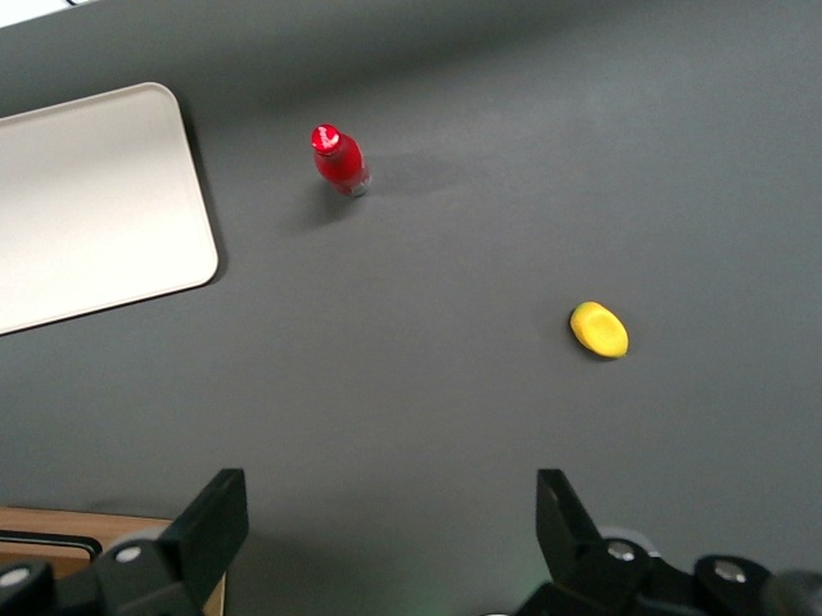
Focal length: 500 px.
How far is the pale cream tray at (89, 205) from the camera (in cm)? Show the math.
Physical span ≈ 27.6 cm
Opposite edges: (62, 104), (112, 307)
Apparent span = sqrt((112 - 62)^2 + (307 - 104)^2) = 209 px
Depth = focal length * physical span / apparent span = 500 * 27.6 / 209 = 66.0 cm
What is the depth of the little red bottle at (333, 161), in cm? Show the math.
Physical span ≈ 5.1 cm
Opposite edges: (318, 167), (361, 152)
Apparent span = sqrt((361 - 318)^2 + (167 - 152)^2) = 46 px
Depth = focal length * physical span / apparent span = 500 * 5.1 / 46 = 55.4 cm
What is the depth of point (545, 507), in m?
0.14
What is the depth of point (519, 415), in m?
0.68
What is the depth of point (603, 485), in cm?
69.0
